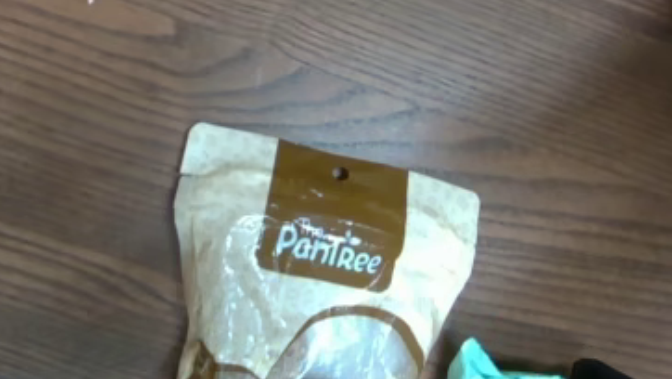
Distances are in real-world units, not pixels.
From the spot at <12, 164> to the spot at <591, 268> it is 31 centimeters.
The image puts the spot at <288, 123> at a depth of 31 centimeters.
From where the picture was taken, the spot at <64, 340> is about 28 centimeters away.
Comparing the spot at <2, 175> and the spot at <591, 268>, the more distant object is the spot at <591, 268>.
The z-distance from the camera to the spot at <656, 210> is 35 centimeters.
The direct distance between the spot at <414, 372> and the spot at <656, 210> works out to 17 centimeters.
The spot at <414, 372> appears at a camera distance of 30 centimeters.
